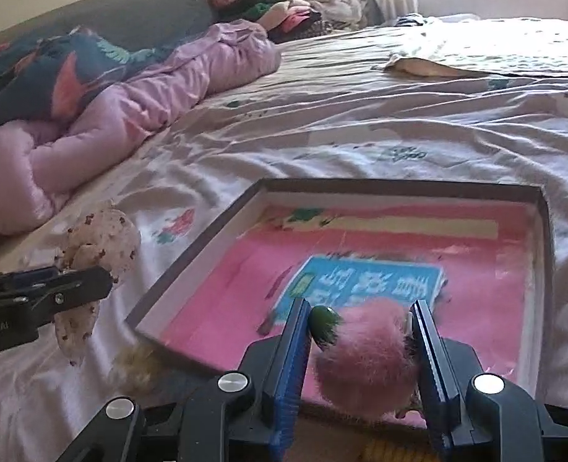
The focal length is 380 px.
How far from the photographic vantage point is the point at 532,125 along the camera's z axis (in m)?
0.40

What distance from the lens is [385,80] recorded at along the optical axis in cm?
79.4

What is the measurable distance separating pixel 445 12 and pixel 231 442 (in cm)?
292.9

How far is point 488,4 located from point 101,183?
2649 millimetres

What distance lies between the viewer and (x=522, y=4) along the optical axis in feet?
6.20

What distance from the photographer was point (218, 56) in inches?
44.24

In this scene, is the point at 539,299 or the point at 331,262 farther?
the point at 331,262

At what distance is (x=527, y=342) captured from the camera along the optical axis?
0.20m

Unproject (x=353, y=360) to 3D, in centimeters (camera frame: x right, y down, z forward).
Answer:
(2.0, 3.9, 10.7)

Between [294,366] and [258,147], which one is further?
[258,147]

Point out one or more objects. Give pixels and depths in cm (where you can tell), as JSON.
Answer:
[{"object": "pink pompom hair tie", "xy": [367, 362]}, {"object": "yellow spiral hair tie", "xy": [404, 461]}, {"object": "shallow box lid", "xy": [543, 257], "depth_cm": 22.5}, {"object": "rumpled pink quilt", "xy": [116, 133], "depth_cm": 82.1}]

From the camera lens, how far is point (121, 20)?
160.3 cm

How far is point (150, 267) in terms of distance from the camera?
40.2 cm

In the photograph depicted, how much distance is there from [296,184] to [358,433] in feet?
0.90

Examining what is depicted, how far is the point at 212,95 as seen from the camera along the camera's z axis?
45.52 inches

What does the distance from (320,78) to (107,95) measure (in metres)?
0.56

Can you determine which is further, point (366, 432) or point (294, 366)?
point (366, 432)

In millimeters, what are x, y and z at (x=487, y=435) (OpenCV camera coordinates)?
(38, 41, 59)
